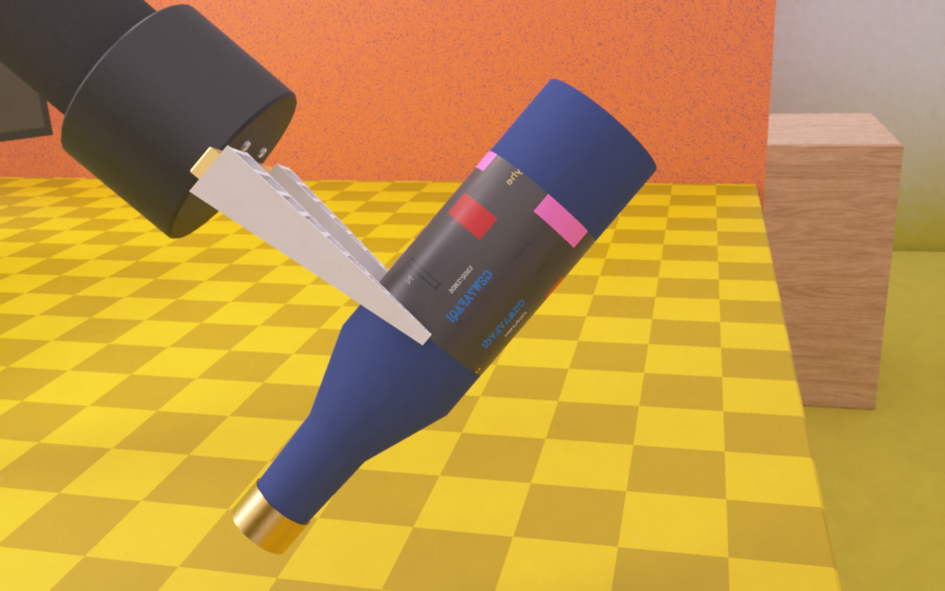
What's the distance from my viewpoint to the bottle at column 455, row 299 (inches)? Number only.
15.0
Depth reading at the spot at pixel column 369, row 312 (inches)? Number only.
15.5
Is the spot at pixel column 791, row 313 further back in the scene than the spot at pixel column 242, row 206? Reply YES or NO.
YES
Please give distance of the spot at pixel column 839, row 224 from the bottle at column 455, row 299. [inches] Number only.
73.8
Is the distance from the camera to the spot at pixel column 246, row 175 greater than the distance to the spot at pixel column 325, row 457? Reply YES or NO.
NO
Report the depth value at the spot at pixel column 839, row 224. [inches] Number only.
81.3
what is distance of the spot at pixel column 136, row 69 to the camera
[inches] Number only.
14.2
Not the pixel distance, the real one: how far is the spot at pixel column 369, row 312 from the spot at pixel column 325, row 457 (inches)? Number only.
2.5
